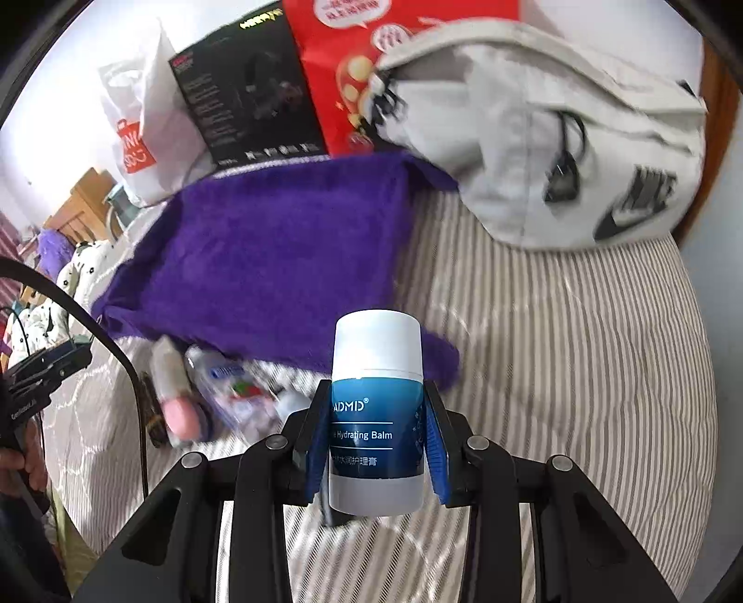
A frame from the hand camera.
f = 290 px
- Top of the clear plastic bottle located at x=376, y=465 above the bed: 88 mm
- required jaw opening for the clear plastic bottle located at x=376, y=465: 31 mm
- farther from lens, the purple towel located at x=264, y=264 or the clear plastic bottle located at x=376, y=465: the purple towel
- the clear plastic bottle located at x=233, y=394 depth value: 159 mm
